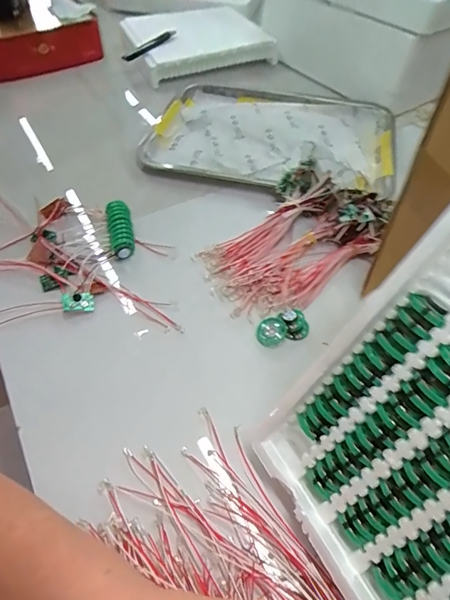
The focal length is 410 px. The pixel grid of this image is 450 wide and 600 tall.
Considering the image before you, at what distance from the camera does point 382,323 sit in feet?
0.845

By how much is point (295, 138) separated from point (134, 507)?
19.80 inches

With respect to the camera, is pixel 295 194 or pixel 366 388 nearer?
pixel 366 388

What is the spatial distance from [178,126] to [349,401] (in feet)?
1.682

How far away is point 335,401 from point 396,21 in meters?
0.590

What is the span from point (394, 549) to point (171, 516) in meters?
0.151

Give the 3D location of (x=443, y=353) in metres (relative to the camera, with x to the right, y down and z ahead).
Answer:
(0.126, 0.030, 0.233)

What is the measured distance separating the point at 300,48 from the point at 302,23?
0.039 m

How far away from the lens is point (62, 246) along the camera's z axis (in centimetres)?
45.9

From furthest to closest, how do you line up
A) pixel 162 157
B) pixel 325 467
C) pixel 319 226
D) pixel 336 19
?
pixel 336 19, pixel 162 157, pixel 319 226, pixel 325 467

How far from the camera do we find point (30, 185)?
0.649 metres

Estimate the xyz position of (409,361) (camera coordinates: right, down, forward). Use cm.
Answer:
(11.1, 3.7, 24.4)

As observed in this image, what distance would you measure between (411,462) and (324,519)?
0.077 metres

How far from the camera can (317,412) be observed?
28.9 centimetres

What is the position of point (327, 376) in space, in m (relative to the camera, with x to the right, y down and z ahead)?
(0.071, 0.053, 0.282)

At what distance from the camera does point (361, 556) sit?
25.9 centimetres

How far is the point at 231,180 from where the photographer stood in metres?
0.547

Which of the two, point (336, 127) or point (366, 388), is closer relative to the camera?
point (366, 388)

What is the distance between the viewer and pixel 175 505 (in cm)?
30.4

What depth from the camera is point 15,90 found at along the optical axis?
0.755 m

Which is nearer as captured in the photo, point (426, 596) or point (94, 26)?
point (426, 596)

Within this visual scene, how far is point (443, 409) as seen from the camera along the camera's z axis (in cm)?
22.9

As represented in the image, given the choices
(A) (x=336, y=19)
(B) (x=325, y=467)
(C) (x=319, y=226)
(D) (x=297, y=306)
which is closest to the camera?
(B) (x=325, y=467)
